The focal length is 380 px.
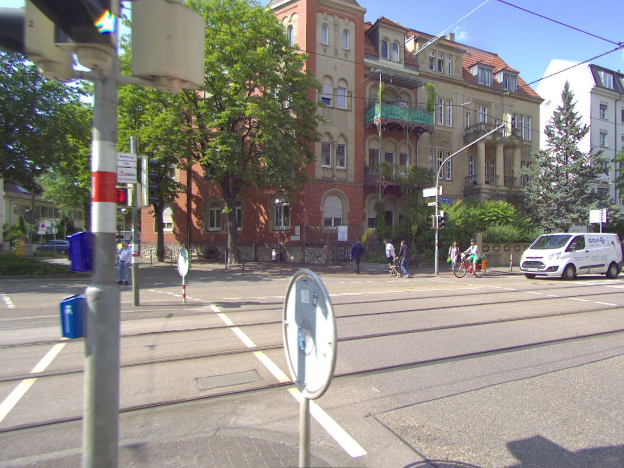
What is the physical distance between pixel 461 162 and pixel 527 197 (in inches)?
221

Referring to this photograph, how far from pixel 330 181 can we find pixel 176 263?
1092cm

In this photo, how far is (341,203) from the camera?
85.4 feet

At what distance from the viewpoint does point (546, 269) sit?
15416 mm

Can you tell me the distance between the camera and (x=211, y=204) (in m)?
30.0

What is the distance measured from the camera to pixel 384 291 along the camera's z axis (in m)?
10.9

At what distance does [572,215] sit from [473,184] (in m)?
6.88

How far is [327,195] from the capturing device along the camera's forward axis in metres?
25.7

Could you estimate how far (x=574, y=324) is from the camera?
650cm

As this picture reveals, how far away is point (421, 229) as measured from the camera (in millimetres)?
24212

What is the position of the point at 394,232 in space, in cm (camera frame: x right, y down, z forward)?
(548, -8, 2527)

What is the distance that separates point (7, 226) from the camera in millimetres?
50019

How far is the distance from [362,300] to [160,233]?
71.9 feet

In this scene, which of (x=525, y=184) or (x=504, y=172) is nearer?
(x=525, y=184)

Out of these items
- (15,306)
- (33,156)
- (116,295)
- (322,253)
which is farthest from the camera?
(322,253)

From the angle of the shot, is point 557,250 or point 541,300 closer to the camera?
point 541,300

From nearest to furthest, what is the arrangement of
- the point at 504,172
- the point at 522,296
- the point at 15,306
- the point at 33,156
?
1. the point at 15,306
2. the point at 522,296
3. the point at 33,156
4. the point at 504,172

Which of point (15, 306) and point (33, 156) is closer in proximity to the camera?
point (15, 306)

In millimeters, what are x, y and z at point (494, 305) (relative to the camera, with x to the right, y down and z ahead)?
(4074, 1535, 8377)

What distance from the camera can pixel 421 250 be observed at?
26.2 metres

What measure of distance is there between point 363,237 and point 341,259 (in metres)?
1.86

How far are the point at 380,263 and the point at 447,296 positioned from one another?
10974mm

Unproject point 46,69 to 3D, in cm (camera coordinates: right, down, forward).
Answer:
(-133, -79, 198)
